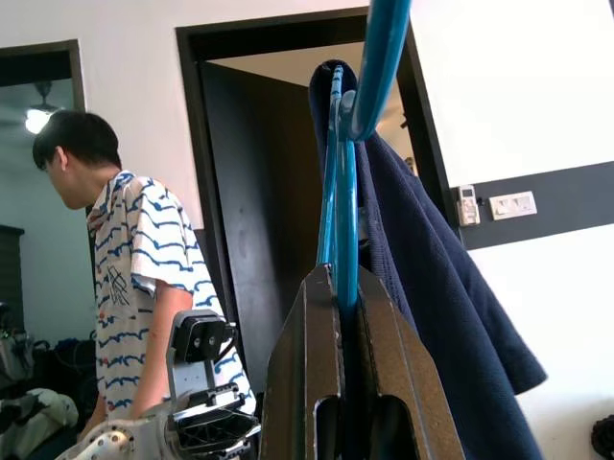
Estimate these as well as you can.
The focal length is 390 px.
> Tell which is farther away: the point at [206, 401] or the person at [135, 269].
the person at [135, 269]
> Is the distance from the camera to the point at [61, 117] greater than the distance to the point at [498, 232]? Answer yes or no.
no
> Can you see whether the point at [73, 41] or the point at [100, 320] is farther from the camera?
the point at [73, 41]
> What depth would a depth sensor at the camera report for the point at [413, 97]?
1324 millimeters
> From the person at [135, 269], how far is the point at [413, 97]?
1035 millimeters
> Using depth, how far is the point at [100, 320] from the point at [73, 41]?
979 millimeters
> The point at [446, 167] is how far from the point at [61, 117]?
1107 millimeters
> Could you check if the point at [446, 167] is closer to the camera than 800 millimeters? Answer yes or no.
no
